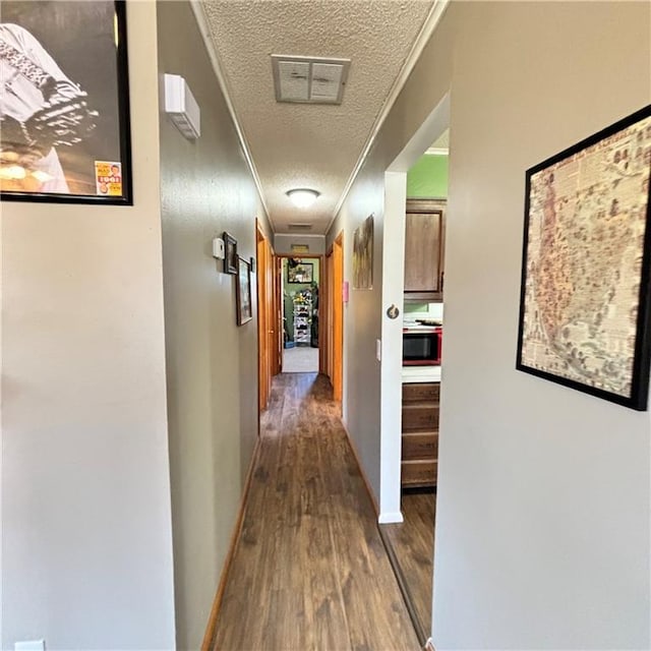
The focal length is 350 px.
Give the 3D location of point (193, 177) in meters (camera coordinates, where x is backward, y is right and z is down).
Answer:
(-1.29, -0.48, -0.54)

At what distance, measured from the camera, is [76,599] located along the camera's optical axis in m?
1.06

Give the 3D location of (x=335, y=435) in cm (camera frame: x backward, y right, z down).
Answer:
(-368, 10, 115)

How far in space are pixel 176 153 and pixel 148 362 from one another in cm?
66

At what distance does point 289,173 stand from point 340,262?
180 centimetres

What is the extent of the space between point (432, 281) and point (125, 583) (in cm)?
238

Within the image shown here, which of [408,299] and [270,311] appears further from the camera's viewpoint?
[270,311]

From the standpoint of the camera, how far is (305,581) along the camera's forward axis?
181 centimetres

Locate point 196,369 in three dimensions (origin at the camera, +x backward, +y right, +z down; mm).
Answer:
(-1337, -489, 168)

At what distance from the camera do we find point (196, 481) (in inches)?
53.1

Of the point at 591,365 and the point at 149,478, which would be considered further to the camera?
the point at 149,478

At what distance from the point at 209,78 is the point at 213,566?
212cm

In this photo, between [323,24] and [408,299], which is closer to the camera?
[323,24]

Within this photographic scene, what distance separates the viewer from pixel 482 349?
1079mm

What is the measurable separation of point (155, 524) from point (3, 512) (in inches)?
16.6

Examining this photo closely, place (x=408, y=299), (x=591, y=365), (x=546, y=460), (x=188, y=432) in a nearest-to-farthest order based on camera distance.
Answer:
(x=591, y=365) < (x=546, y=460) < (x=188, y=432) < (x=408, y=299)

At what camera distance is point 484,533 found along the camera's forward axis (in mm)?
1048

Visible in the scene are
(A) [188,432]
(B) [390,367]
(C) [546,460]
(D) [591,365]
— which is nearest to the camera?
(D) [591,365]

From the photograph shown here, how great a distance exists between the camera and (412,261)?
102 inches

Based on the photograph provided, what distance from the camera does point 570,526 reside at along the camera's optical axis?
72 cm

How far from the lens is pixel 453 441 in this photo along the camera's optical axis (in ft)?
4.18

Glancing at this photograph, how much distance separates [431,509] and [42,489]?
223 cm

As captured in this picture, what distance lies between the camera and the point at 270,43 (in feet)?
4.79
